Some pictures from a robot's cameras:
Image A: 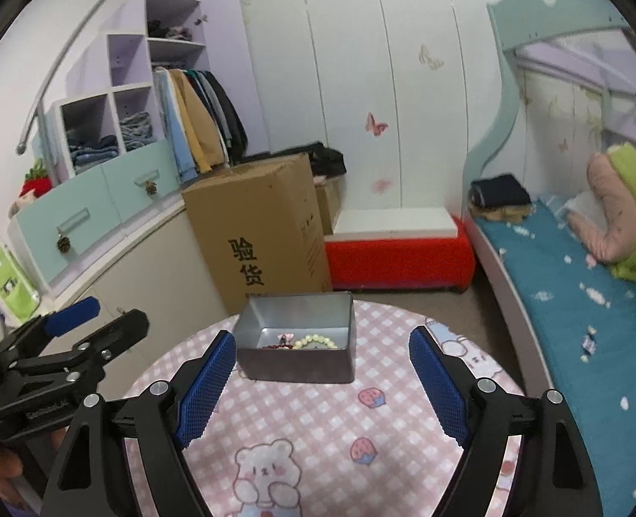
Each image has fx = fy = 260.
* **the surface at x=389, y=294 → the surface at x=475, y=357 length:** 121 cm
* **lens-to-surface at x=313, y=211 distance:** 110 cm
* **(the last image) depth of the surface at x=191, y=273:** 102 cm
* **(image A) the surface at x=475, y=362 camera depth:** 27 cm
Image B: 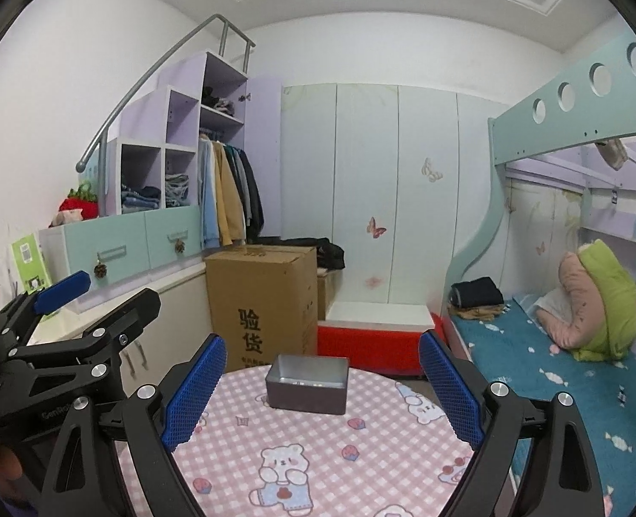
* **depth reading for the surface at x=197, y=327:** 112 cm
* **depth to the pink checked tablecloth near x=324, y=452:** 33 cm
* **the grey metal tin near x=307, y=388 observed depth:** 41 cm
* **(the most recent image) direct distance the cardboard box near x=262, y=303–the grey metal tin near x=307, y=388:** 72 cm
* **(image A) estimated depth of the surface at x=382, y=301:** 143 cm
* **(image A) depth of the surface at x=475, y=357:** 28 cm
